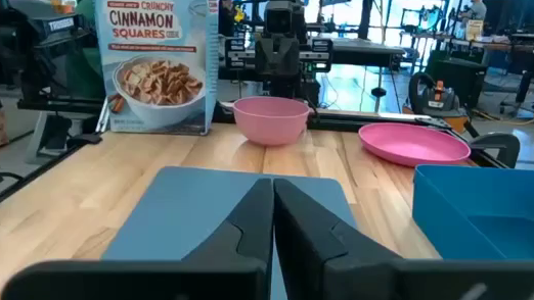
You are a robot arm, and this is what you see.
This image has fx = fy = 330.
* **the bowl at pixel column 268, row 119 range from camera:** 59.4 centimeters
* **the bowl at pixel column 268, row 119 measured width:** 13.0 centimeters
